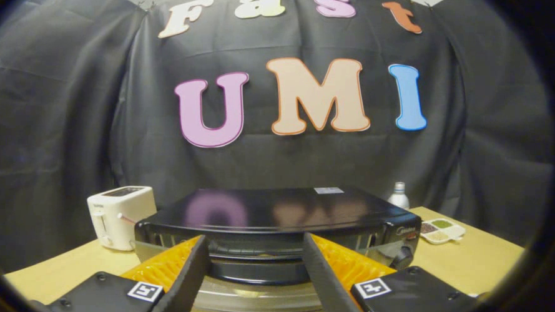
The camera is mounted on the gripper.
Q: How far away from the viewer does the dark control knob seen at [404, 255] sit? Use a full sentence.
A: The estimated depth of the dark control knob seen at [404, 255] from the camera is 18.2 cm.
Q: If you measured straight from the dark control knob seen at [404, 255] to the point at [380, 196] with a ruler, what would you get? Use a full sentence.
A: A string stretched from the dark control knob seen at [404, 255] to the point at [380, 196] would measure 59.5 cm.
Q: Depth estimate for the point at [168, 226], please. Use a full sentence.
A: From the lens, the point at [168, 226] is about 19.0 cm away.
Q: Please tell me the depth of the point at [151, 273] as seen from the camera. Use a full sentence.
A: The point at [151, 273] lies at roughly 7.5 cm from the camera.
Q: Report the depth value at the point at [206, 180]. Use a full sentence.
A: The range from the camera to the point at [206, 180] is 72.8 cm.
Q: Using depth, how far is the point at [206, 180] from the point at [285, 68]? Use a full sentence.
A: The direct distance between the point at [206, 180] and the point at [285, 68] works out to 56.2 cm.
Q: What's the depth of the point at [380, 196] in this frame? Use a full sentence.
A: Looking through the camera, the point at [380, 196] is about 72.0 cm away.
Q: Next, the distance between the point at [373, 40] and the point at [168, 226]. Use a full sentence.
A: The vector from the point at [373, 40] to the point at [168, 226] has a length of 100.9 cm.
